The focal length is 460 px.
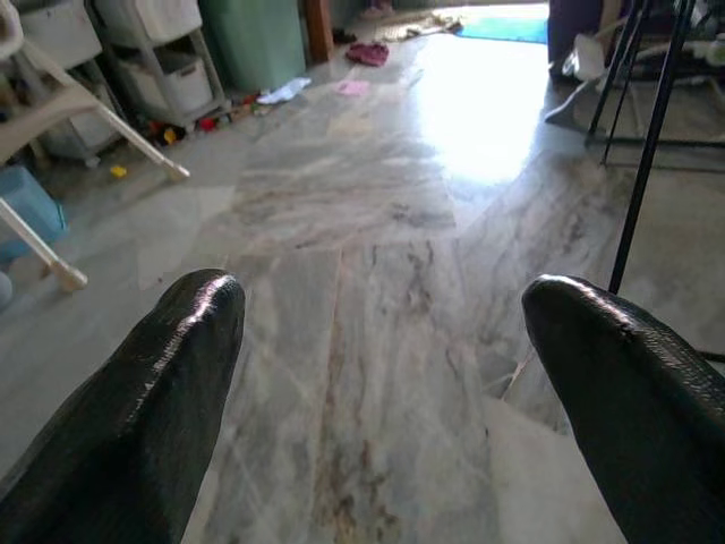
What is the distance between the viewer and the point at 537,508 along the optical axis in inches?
29.56

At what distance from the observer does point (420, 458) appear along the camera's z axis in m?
0.82

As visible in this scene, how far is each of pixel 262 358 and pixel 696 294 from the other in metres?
0.96

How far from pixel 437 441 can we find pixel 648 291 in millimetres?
593

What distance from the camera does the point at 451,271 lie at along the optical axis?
1.13m

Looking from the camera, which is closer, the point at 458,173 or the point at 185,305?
the point at 185,305

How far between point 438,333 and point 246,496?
492mm

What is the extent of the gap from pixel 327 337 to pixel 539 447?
47.6 cm

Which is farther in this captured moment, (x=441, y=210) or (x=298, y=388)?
(x=441, y=210)

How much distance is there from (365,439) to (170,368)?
845 mm

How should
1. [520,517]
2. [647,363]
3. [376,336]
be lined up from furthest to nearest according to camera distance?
[376,336] → [520,517] → [647,363]

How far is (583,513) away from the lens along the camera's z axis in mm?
739

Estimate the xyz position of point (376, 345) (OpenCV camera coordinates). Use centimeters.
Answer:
(1.9, 15.3, 100.0)

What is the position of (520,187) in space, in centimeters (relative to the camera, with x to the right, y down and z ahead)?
(44.3, -25.3, 133.7)

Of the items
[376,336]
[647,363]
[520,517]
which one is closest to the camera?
[647,363]

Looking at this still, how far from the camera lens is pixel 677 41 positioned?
0.69 m

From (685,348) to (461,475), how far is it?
0.81m

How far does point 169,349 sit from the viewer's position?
6.7 centimetres

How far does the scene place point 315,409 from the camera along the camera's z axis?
0.91 m

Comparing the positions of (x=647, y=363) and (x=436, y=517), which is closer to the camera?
(x=647, y=363)

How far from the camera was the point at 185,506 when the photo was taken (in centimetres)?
7.3

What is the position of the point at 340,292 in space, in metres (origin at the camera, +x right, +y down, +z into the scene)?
(-0.067, 0.045, 1.116)

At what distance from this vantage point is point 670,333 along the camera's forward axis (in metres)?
0.07
